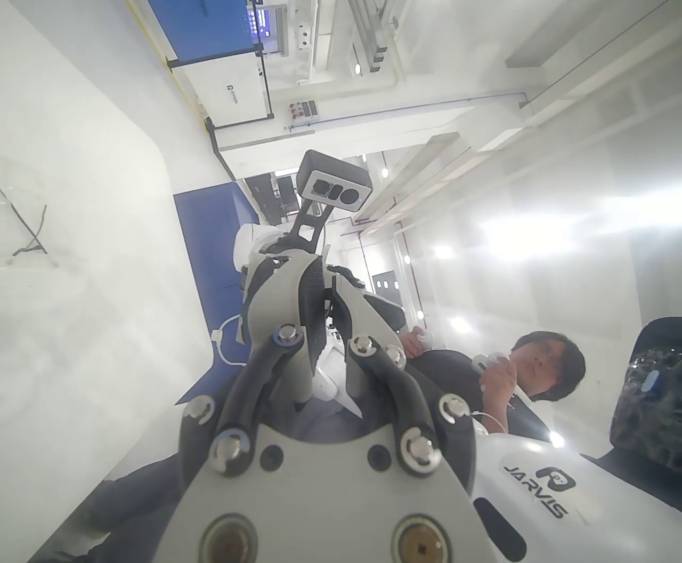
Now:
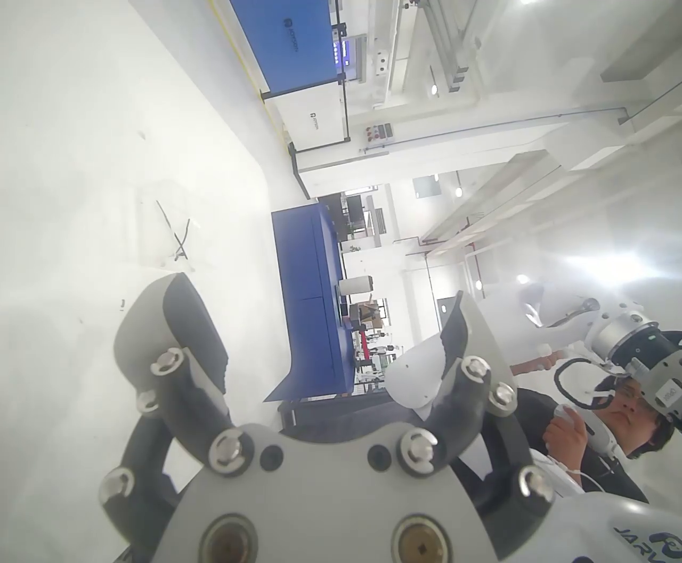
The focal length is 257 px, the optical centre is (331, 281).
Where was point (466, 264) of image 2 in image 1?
[395, 241]
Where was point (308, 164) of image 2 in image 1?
[230, 142]
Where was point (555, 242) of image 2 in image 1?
[468, 217]
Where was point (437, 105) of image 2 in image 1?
[360, 84]
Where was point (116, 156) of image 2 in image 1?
out of view
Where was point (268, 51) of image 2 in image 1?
[173, 15]
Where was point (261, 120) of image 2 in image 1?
[169, 91]
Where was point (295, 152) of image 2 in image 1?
[213, 128]
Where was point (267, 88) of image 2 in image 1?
[175, 56]
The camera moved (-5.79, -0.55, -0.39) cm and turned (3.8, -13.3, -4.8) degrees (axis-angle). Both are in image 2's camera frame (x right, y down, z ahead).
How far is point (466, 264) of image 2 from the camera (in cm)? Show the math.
Match in image 1: (395, 241)
Lens distortion: small
Corrected for the turn = (395, 241) rotated by (-3.8, 13.3, 4.8) degrees = (465, 264)
Disparity in x = 465 − 466 = -1 px, too small to triangulate
Estimated depth ≈ 714.8 cm
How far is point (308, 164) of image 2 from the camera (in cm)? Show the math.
Match in image 1: (230, 142)
Lens distortion: small
Corrected for the turn = (230, 142) rotated by (-3.8, 13.3, 4.8) degrees = (306, 165)
Disparity in x = 306 − 308 = -2 px, too small to triangulate
Estimated depth ≈ 450.2 cm
